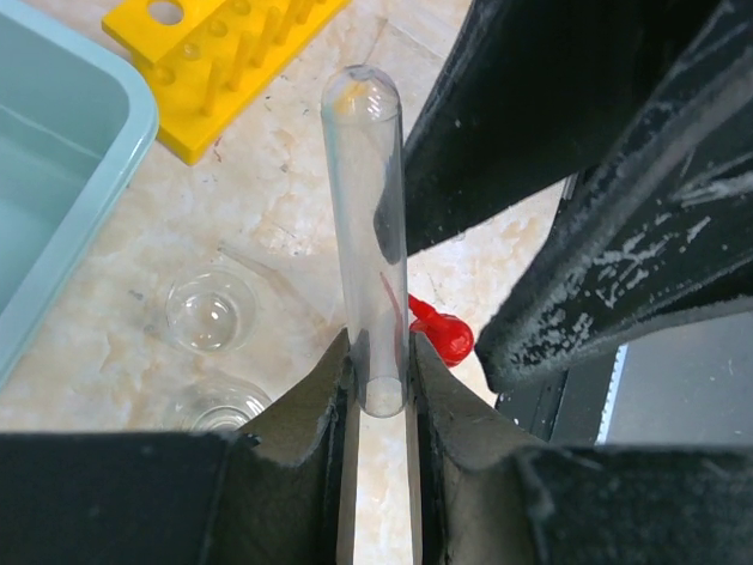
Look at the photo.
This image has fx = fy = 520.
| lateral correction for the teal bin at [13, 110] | left |
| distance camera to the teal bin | 32.0 cm |
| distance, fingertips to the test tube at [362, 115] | 8.6 cm |
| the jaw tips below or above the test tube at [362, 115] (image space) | below |
